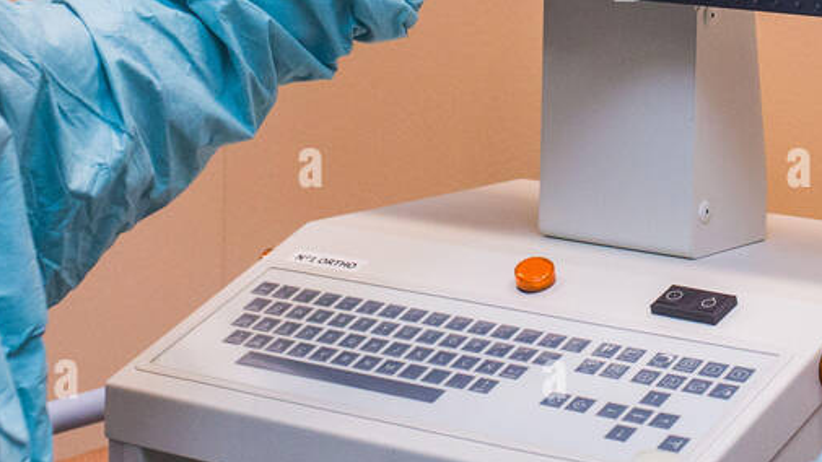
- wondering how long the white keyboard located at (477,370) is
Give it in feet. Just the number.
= 1.3
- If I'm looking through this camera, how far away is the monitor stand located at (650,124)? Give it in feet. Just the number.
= 6.7
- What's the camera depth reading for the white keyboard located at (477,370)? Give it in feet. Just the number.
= 6.3
